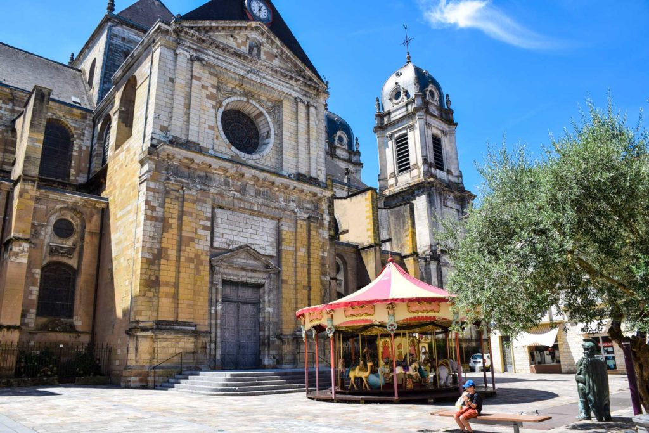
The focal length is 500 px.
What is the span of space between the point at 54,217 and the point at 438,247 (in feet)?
77.3

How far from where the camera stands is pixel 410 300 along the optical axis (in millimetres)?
12031

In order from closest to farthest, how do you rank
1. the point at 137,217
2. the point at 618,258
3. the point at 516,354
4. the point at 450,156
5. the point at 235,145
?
1. the point at 618,258
2. the point at 137,217
3. the point at 235,145
4. the point at 516,354
5. the point at 450,156

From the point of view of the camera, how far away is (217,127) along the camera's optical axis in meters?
19.7

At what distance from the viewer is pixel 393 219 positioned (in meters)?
33.6

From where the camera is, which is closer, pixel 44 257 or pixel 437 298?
pixel 437 298

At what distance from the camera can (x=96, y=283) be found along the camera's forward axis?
18609 mm

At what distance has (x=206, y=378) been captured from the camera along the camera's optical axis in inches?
567

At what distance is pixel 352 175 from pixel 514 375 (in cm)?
2599

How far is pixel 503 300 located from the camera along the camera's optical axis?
8.63m

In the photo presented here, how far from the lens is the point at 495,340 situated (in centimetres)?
2906

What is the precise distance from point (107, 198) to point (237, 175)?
5.36 metres

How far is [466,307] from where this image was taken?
938cm

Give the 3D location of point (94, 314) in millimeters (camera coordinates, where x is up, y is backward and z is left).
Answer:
(-3563, -18141, 8356)

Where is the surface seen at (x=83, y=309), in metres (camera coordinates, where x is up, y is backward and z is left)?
(-3.36, -18.06, 8.69)

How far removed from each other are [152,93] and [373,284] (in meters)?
11.0

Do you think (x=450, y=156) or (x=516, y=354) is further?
(x=450, y=156)

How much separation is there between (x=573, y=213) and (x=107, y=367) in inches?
583

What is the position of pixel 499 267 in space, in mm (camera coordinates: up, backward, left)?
(-885, -8727, -3047)

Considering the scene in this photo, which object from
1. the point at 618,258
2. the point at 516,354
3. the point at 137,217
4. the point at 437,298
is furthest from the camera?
the point at 516,354

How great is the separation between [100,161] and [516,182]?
1845cm

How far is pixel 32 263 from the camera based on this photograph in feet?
56.4

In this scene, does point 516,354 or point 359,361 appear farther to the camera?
point 516,354
